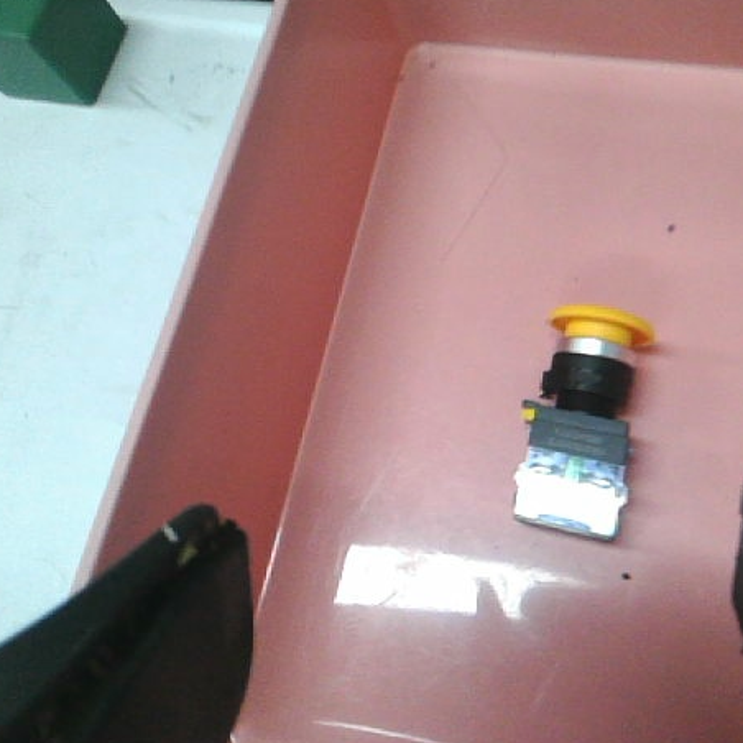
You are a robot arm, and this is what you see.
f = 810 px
- Should the jaws be shifted right to match up with the pink bin at pixel column 327, row 240? Return JSON.
- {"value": false}
- What distance is the button at pixel column 582, row 428 from the robot's fingertips? Use m. Return JSON.
- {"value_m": 0.158}
- What's the approach-axis offset to the pink bin at pixel column 327, row 240 from the fingertips? Use m. Return JSON.
- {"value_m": 0.204}
